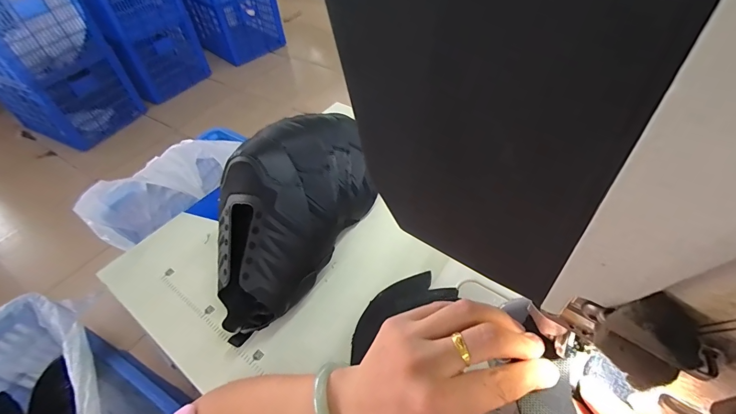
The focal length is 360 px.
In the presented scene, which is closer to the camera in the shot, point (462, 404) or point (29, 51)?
point (462, 404)

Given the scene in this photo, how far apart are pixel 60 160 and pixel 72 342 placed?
1831mm

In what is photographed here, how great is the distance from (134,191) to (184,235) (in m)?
0.467

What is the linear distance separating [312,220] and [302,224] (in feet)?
0.040

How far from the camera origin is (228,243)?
1.433ft

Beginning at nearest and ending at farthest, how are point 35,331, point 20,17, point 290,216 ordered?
point 290,216 → point 35,331 → point 20,17

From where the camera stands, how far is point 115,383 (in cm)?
69.0

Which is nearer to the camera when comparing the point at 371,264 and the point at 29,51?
the point at 371,264

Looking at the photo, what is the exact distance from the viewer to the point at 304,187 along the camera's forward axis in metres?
0.441

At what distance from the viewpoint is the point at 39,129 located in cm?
198.7

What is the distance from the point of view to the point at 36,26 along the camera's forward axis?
1595 mm

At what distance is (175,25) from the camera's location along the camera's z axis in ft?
7.133

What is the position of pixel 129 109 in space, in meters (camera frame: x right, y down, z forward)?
(-1.414, -0.577, 2.163)

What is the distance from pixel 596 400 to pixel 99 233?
89.2 cm

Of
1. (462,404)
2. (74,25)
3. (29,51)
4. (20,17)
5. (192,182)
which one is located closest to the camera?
(462,404)

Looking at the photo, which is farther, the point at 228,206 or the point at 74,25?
the point at 74,25

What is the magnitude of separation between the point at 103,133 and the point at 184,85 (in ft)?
1.826

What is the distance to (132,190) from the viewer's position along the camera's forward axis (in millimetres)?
900

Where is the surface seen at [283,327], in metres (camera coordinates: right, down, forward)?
(-0.106, 0.151, 0.458)

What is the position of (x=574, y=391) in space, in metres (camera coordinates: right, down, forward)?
(0.122, 0.109, 0.215)

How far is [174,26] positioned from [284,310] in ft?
7.765

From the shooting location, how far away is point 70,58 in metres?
1.894

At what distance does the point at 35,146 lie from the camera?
1.934 meters
